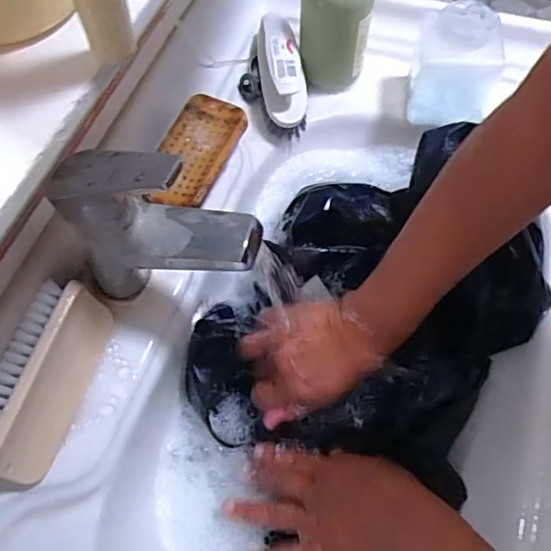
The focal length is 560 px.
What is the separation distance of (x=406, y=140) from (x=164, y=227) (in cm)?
33.0

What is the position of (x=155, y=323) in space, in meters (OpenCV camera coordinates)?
(-0.101, 0.040, 0.474)

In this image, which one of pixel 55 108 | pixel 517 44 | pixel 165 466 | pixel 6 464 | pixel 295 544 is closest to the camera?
pixel 55 108

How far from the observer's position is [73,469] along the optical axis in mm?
421

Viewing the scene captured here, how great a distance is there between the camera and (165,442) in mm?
517

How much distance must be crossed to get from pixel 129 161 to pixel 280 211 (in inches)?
10.54

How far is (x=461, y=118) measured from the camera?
57.1 centimetres

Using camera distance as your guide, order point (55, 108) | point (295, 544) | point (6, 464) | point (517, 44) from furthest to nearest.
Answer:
1. point (517, 44)
2. point (295, 544)
3. point (6, 464)
4. point (55, 108)

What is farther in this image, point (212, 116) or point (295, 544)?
point (212, 116)

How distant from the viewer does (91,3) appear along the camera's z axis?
0.191 meters

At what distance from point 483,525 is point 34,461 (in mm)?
340

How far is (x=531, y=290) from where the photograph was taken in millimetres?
510

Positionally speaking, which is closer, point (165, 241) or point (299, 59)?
point (165, 241)

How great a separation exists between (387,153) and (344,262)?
161 mm

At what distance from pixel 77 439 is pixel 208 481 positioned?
0.449 ft

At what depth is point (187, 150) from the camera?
51.1cm

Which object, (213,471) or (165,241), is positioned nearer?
(165,241)

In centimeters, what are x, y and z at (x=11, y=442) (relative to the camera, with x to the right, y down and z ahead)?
(-17.8, 11.2, 38.2)

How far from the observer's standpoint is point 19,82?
217 mm

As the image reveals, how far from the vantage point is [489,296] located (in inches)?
20.60

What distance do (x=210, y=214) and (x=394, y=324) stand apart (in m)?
0.170

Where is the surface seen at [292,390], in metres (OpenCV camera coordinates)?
(0.014, 0.096, 0.472)

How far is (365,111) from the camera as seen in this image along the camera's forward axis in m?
0.603
